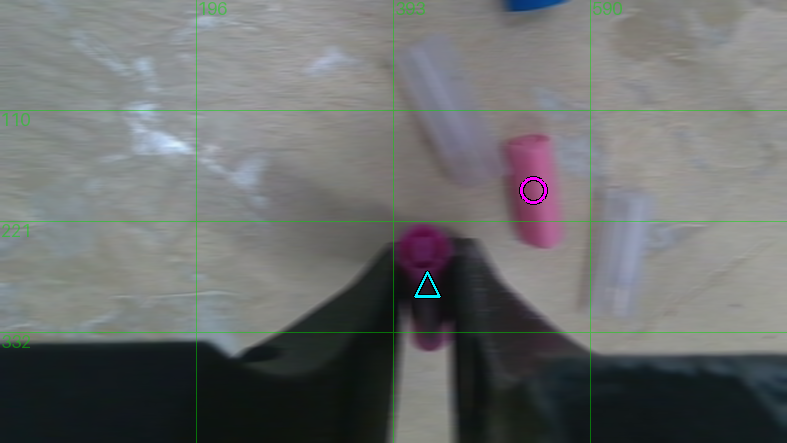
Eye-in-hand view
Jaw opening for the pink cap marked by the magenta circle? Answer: 1.3 centimetres
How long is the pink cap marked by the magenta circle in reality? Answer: About 3.3 centimetres.
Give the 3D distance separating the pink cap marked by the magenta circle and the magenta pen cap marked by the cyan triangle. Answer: Around 4.0 centimetres.
